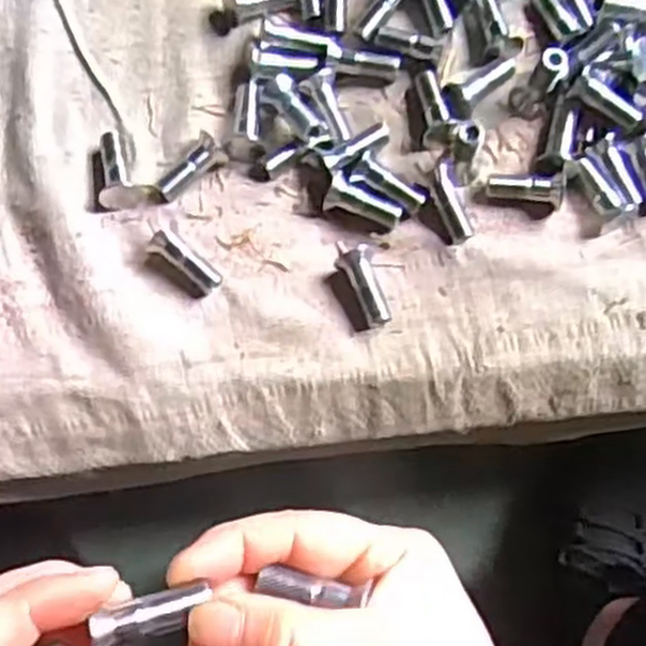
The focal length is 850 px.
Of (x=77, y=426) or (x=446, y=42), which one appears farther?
(x=446, y=42)

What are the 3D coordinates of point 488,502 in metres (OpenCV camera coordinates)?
(0.132, 0.143, 0.674)

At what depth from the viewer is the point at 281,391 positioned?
1.249 feet

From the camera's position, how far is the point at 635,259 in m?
0.398

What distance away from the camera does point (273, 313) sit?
388mm

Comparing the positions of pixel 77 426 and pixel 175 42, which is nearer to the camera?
pixel 77 426

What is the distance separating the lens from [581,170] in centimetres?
40.0

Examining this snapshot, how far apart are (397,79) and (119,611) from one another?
0.944ft

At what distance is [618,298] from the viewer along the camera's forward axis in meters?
0.390

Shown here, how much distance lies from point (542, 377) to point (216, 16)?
0.783ft

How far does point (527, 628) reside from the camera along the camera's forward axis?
0.647 metres

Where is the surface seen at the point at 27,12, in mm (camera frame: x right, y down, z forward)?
(-149, -157, 434)

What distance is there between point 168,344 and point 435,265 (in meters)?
0.128

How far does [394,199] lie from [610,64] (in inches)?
4.83

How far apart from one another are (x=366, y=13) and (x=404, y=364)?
0.178 m

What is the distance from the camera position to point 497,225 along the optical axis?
1.319 feet

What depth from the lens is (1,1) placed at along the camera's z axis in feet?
1.437

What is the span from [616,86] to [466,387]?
16.1 centimetres

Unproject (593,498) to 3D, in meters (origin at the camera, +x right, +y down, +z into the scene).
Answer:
(0.208, 0.136, 0.651)

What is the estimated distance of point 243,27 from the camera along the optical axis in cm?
43.0
